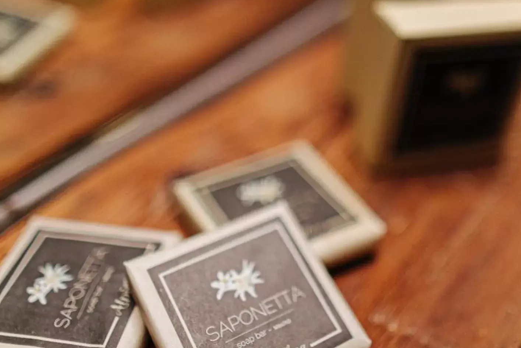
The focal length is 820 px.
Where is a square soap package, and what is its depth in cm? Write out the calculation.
Position in the image: (245, 319)
Endpoints: (140, 305), (367, 336)
Size in the image = √((367 − 140)² + (336 − 305)²) = 229 px
Real size ≈ 6.1 cm
Distance from the camera = focal length × real size / size in the image = 820 × 6.1 / 229 = 21.8 cm
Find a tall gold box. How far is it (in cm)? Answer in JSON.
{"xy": [446, 77], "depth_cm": 26.4}
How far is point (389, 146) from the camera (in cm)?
27.8
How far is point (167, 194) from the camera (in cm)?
26.9
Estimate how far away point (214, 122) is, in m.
0.303
